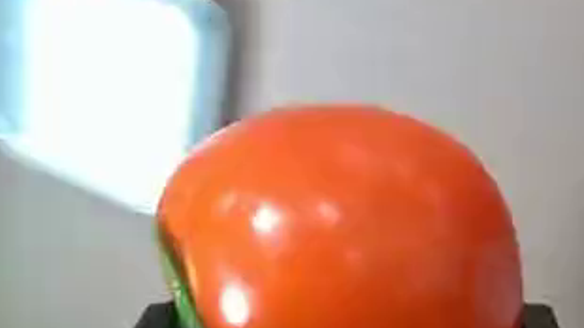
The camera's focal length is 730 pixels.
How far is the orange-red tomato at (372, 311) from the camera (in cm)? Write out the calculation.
True span ≈ 5.6 cm
Edges: (196, 311), (520, 311)
Span in the image = 520 − 196 = 324 px
Depth = focal length × true span / span in the image = 730 × 5.6 / 324 = 12.6 cm
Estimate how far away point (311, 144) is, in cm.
12.8
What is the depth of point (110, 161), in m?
0.470
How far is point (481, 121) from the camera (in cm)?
39.2
